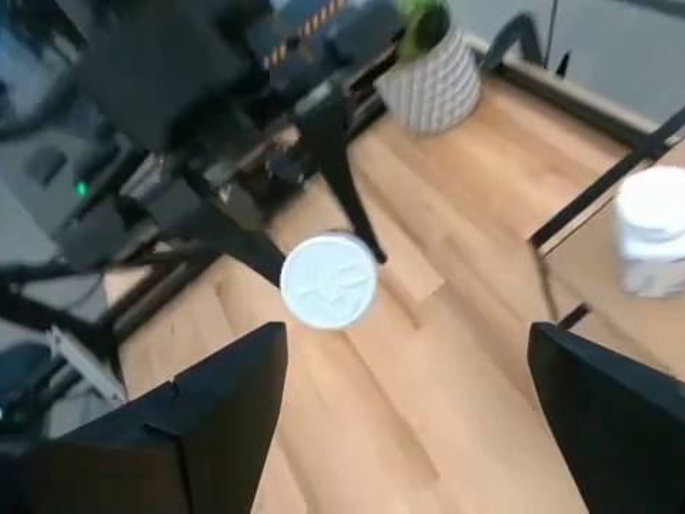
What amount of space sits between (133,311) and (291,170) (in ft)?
1.152

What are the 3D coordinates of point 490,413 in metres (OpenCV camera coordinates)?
(0.147, 0.155, 0.449)

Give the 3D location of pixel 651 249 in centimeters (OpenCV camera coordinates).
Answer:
(17.6, -0.4, 25.1)

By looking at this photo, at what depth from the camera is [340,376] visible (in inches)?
21.74

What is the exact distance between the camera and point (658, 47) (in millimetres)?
1551

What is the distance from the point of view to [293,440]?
0.542m

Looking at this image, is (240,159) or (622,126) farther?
(622,126)

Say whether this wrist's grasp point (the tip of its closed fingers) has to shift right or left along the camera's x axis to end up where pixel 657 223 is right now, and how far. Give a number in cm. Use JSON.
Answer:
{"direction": "right", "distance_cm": 15.2}

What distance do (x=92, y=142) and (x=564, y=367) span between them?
1.161m

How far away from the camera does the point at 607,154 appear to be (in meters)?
0.521

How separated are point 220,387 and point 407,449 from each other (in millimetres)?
447

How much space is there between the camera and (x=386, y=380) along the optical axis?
0.521 m

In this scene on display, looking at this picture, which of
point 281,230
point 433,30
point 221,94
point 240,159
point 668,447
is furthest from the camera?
point 281,230

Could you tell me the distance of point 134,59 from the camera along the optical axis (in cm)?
16.7

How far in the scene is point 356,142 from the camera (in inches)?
29.35

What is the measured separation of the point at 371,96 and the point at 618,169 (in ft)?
1.680

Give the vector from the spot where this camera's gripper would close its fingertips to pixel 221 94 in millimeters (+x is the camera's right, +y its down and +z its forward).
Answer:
(-64, -84, 78)

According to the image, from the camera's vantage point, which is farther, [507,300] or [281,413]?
[281,413]

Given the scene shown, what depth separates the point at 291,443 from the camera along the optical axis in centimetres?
54.0

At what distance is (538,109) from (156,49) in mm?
558

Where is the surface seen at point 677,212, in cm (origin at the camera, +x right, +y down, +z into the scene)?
(17.8, -2.4, 23.4)

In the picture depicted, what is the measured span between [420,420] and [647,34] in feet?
5.921

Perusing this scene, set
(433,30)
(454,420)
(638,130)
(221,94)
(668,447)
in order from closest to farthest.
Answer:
1. (668,447)
2. (221,94)
3. (454,420)
4. (638,130)
5. (433,30)

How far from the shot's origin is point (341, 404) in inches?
21.00

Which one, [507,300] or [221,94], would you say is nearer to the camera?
[221,94]

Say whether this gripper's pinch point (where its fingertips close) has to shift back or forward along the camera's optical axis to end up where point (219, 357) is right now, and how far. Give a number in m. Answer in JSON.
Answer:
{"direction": "back", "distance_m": 0.023}

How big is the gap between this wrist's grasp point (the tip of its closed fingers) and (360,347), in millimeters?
459
